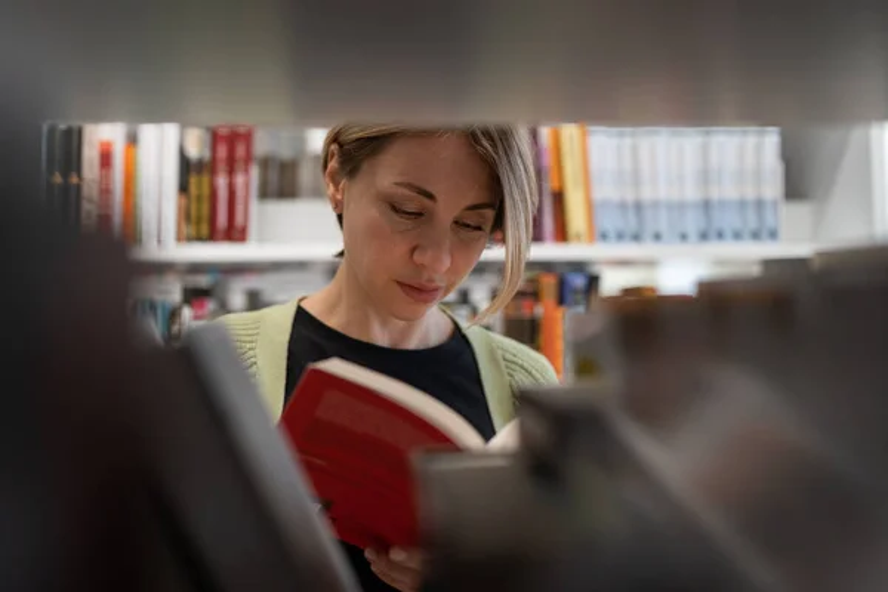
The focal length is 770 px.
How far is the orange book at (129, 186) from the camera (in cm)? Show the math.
Endpoints: (129, 140), (129, 244)
True span ≈ 26.3 cm
Apparent span = 244 − 140 = 104 px
Distance = focal length × true span / apparent span = 770 × 26.3 / 104 = 194.7 cm
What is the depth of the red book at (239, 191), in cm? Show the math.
Endpoints: (242, 125), (239, 241)
True span ≈ 32.0 cm
Apparent span = √((242 − 239)² + (241 − 125)²) = 116 px
Distance = focal length × true span / apparent span = 770 × 32.0 / 116 = 212.4 cm
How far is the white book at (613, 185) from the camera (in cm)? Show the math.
Endpoints: (609, 128), (611, 242)
True span ≈ 31.5 cm
Apparent span = √((611 − 609)² + (242 − 128)²) = 114 px
Distance = focal length × true span / apparent span = 770 × 31.5 / 114 = 212.8 cm
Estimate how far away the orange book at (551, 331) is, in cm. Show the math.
Endpoints: (556, 274), (558, 377)
True span ≈ 28.5 cm
Apparent span = √((558 − 556)² + (377 − 274)²) = 103 px
Distance = focal length × true span / apparent span = 770 × 28.5 / 103 = 213.1 cm
